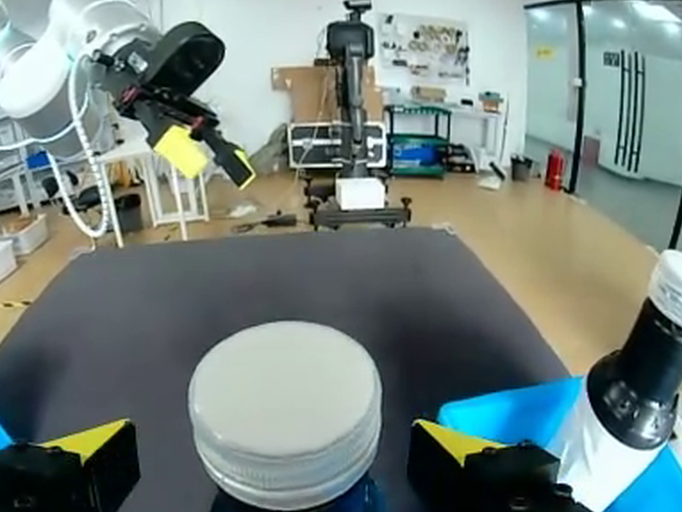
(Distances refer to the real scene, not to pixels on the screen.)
The Euclidean distance from point column 257, row 41 to point column 436, row 257 measures 390.5 centimeters.
Point column 572, row 370 is at a depth of 137.0 centimeters.
The range offset of point column 436, row 257 beyond point column 306, row 284 is 7.4 centimeters.
The depth at point column 2, row 313 is 157.2 centimeters.
Looking through the camera, point column 257, row 41 is about 353.9 centimeters away.
From where the picture was taken, point column 66, row 115 is about 35.6 centimeters away.
Seen from the camera, point column 454, row 412 lies at a depth of 21.6 centimeters.
